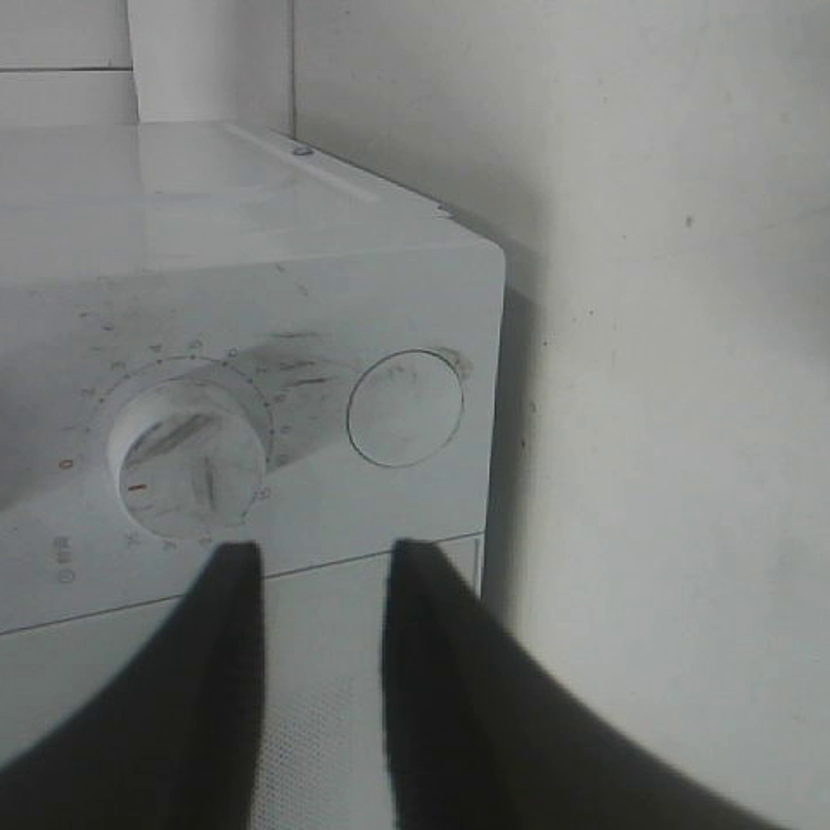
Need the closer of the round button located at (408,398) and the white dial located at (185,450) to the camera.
Should be the white dial.
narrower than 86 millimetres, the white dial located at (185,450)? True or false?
true
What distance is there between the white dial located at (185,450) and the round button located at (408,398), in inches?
It comes to 2.7 inches.
